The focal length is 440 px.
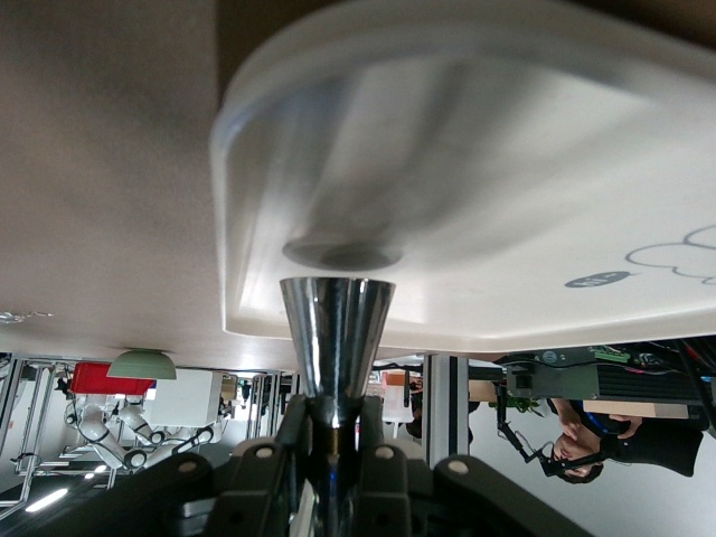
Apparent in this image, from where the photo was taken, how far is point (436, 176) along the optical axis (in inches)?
3.71

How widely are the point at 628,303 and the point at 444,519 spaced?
158 millimetres

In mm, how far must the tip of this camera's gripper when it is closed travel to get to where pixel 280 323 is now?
167

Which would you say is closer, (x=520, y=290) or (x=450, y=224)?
(x=450, y=224)

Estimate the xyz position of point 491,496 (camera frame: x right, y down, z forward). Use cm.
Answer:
(3.0, 5.1, 9.9)

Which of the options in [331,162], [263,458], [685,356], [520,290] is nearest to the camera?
[331,162]

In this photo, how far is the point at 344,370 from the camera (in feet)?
0.436

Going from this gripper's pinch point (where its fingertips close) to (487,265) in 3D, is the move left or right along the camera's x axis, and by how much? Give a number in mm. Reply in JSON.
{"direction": "right", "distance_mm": 57}

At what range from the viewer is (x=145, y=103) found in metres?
0.078

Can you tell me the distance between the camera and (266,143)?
8.5cm

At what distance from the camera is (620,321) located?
0.808 ft

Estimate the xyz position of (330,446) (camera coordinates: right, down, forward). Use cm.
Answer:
(-0.9, 5.3, 13.2)

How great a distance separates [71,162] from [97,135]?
1.9cm

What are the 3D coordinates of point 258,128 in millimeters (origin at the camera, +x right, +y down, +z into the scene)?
(-19, -26, 79)

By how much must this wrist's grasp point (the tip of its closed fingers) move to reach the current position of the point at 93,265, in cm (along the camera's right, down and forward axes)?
(-11.5, -6.6, 3.6)

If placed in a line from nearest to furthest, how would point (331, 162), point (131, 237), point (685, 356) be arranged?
point (331, 162) → point (131, 237) → point (685, 356)

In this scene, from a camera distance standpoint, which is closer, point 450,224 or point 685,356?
point 450,224

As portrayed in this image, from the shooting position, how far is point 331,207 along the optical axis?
0.112 m

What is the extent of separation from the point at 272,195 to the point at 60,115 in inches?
1.75

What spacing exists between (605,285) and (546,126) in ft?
0.423

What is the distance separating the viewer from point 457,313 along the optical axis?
0.268 meters

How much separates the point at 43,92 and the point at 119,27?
0.027 metres

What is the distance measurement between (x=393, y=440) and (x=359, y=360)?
0.026 m

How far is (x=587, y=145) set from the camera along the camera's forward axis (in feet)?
0.263

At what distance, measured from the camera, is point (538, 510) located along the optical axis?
0.308 feet

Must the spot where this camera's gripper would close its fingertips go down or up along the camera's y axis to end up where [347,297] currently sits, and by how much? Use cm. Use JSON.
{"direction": "up", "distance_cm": 5.5}

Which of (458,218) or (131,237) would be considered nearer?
(458,218)
